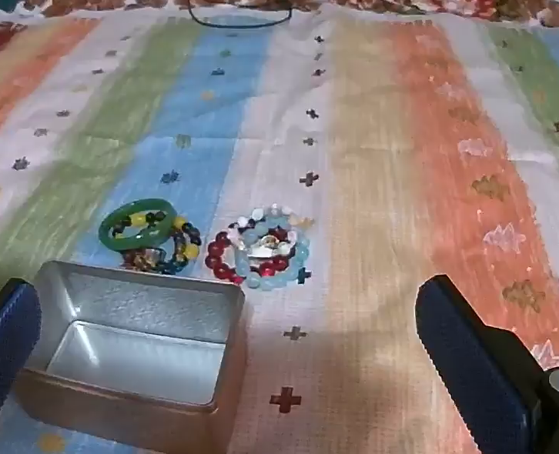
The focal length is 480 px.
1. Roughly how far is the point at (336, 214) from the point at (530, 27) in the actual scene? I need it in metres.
0.648 metres
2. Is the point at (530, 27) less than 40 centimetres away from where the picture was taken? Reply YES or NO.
NO
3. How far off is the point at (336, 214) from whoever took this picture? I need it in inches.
16.9 inches
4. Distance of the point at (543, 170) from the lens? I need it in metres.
0.472 metres
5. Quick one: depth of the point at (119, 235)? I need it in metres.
0.415 metres
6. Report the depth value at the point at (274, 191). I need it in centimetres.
45.4 centimetres
